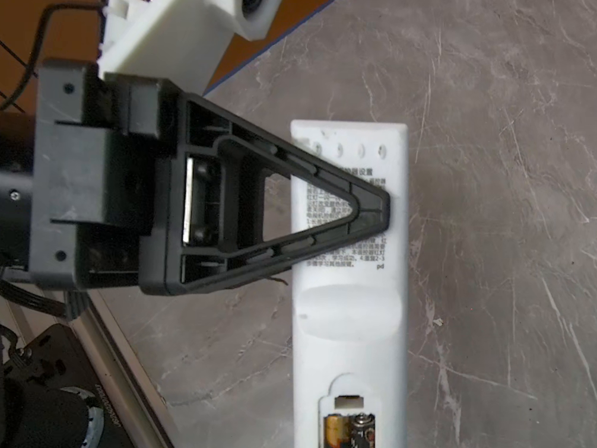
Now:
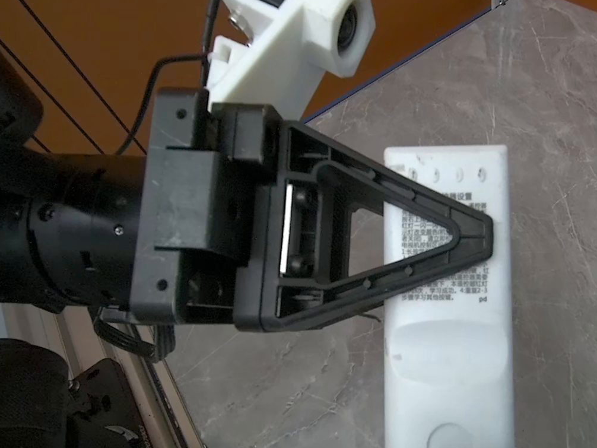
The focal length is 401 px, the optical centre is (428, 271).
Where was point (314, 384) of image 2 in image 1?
[264, 331]
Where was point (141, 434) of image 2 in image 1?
[98, 393]
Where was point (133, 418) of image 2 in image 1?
[89, 378]
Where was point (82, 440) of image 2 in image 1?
[29, 401]
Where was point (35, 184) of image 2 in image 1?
moved
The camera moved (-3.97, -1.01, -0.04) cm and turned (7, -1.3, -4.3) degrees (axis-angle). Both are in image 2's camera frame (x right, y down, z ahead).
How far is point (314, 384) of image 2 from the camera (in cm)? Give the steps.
Same point in image 1: (264, 331)
Lens distortion: small, but non-square pixels can throw off triangulation
Depth by eye ≈ 33.5 cm
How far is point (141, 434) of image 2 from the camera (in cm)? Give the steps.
Same point in image 1: (98, 393)
Lens distortion: small, but non-square pixels can throw off triangulation
Depth by eye ≈ 32.4 cm
